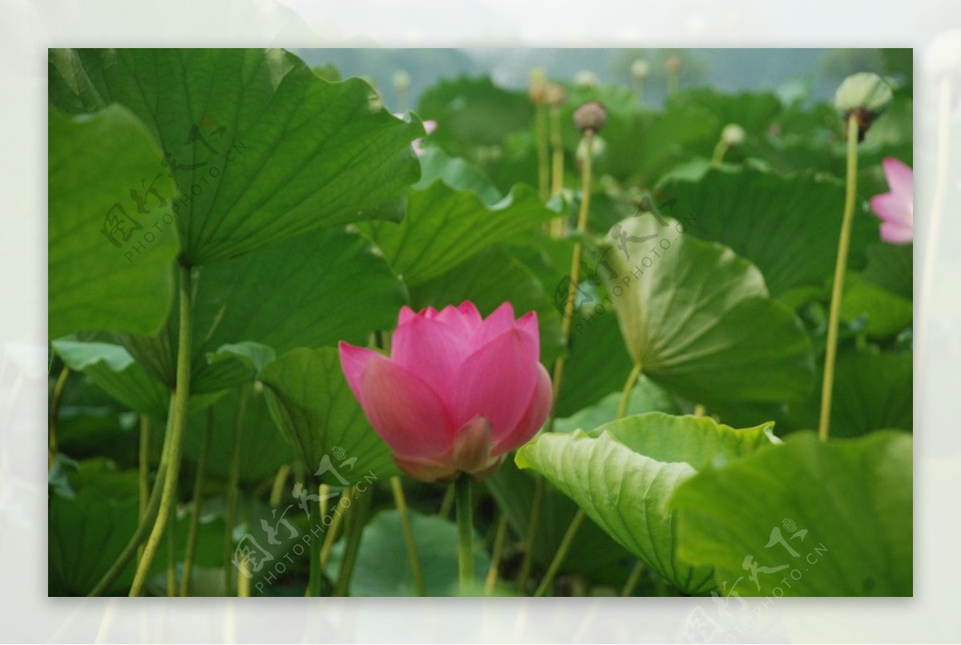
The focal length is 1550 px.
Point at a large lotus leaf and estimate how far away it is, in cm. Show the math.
Location: (248, 141)
Opposite edges: (49, 75), (400, 191)
Span in pixels = √((400 - 49)² + (191 - 75)²) = 370 px
Physical span ≈ 35.8 cm
Depth = focal length · physical span / span in pixels = 1550 · 35.8 / 370 = 150.0 cm
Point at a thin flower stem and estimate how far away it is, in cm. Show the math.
Location: (560, 360)
Opposite edges: (522, 587), (591, 130)
Span in pixels = √((591 - 522)² + (587 - 130)²) = 462 px
Physical span ≈ 55.8 cm
Depth = focal length · physical span / span in pixels = 1550 · 55.8 / 462 = 187.2 cm
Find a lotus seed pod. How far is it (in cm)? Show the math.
Location: (863, 99)
Opposite edges: (857, 139), (870, 72)
Span in pixels = √((870 - 857)² + (139 - 72)²) = 68 px
Physical span ≈ 7.6 cm
Depth = focal length · physical span / span in pixels = 1550 · 7.6 / 68 = 173.2 cm
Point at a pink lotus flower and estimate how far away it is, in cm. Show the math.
Location: (452, 389)
Opposite edges: (360, 404), (548, 376)
Span in pixels = √((548 - 360)² + (404 - 376)²) = 190 px
Physical span ≈ 17.2 cm
Depth = focal length · physical span / span in pixels = 1550 · 17.2 / 190 = 140.3 cm
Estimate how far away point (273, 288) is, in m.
1.655
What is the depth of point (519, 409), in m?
1.407
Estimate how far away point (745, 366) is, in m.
1.774
